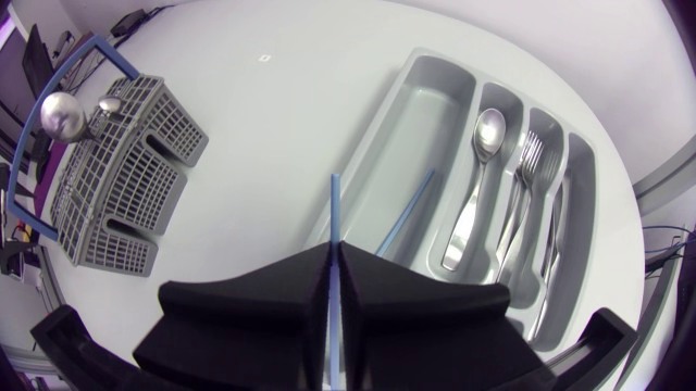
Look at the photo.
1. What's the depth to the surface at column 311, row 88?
316 mm
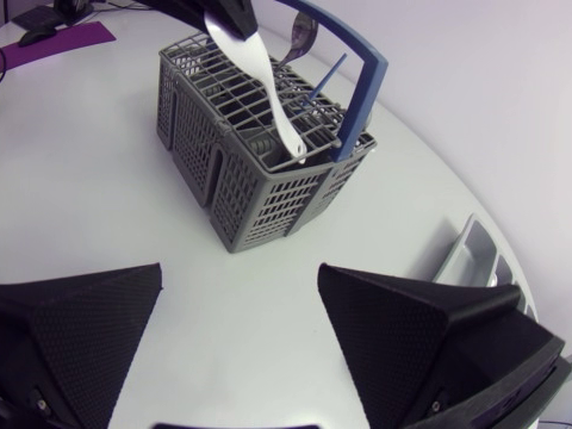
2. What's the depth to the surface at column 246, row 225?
222 mm
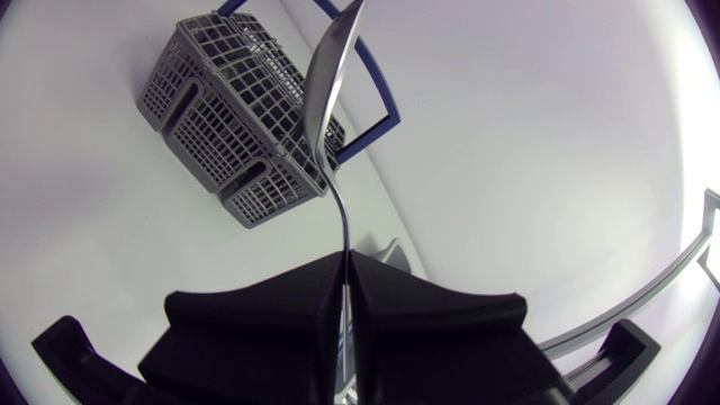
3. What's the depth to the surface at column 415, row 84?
671 mm
